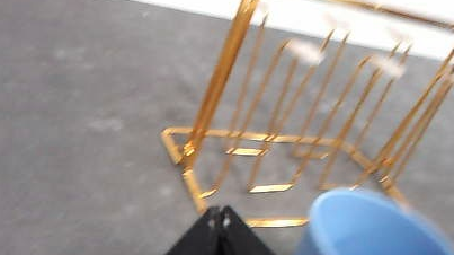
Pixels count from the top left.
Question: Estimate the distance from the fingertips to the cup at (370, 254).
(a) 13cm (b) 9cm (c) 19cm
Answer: (c) 19cm

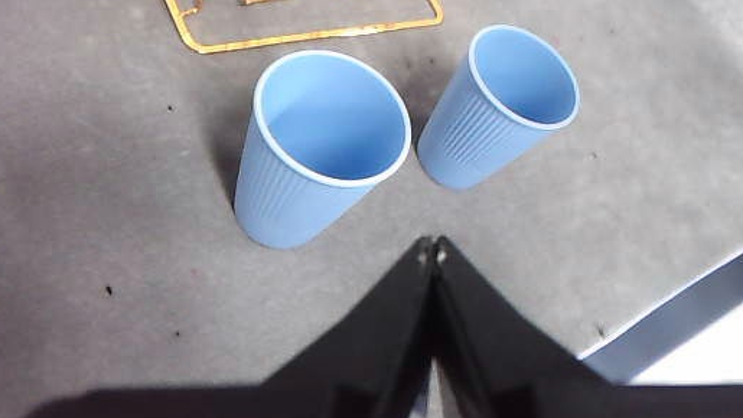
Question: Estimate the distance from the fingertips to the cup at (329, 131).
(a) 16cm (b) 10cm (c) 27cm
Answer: (c) 27cm

